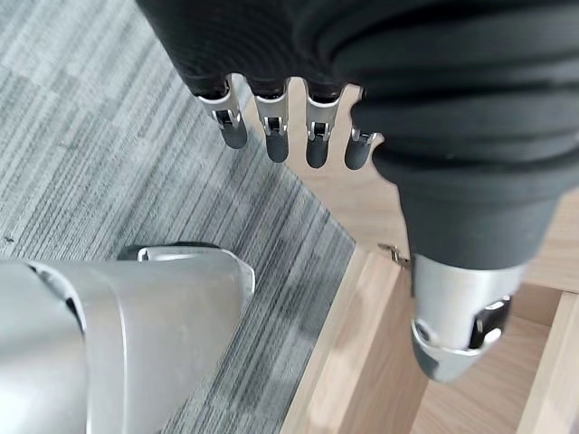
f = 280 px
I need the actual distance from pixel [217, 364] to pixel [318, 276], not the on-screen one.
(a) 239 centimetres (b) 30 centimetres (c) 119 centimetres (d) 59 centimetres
b

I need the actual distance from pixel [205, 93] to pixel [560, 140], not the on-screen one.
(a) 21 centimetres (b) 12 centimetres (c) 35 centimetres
b

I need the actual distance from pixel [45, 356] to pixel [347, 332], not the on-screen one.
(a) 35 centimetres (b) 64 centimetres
b

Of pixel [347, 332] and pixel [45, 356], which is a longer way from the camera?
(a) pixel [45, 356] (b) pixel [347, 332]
b

